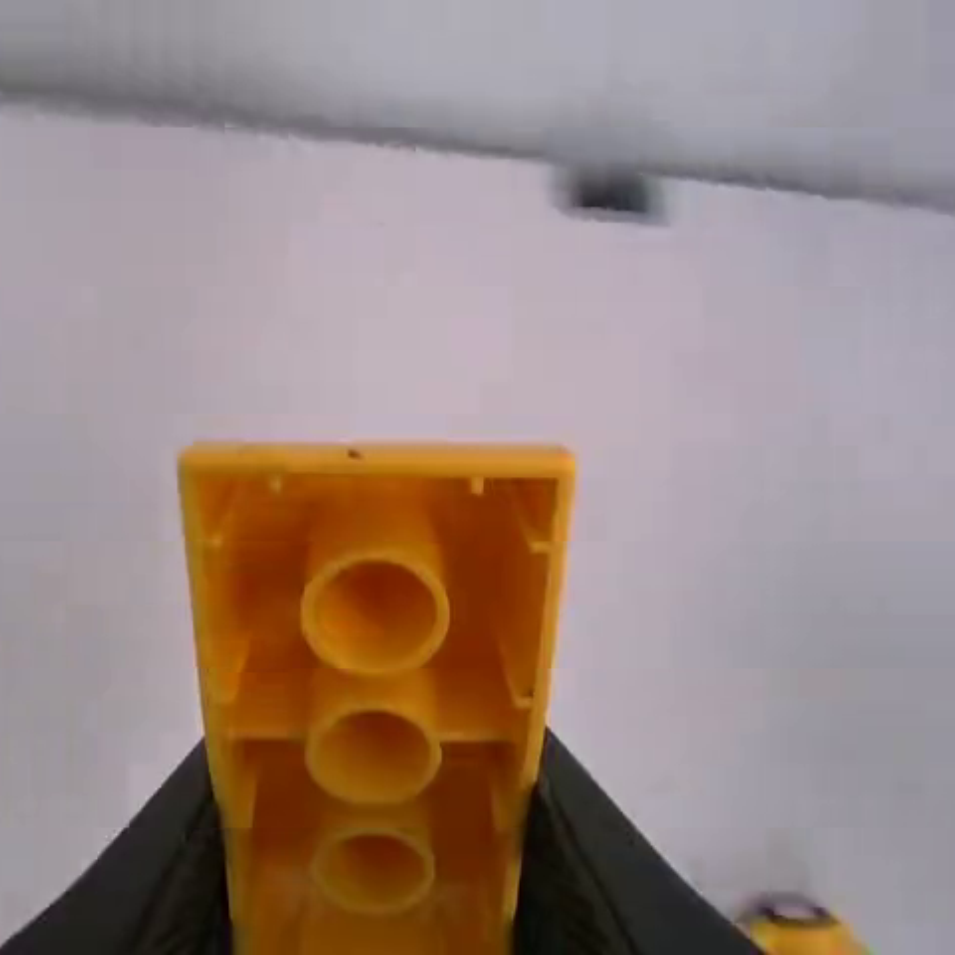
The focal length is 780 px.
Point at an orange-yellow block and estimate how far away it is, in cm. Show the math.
Pixel: (377, 585)
Edges: (203, 700), (546, 700)
Apparent size = 546 - 203 = 343 px
Real size ≈ 3.2 cm
Depth = focal length · real size / apparent size = 780 · 3.2 / 343 = 7.3 cm
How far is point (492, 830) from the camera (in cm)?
8.3
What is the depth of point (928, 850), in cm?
39.7
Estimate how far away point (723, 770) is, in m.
0.37
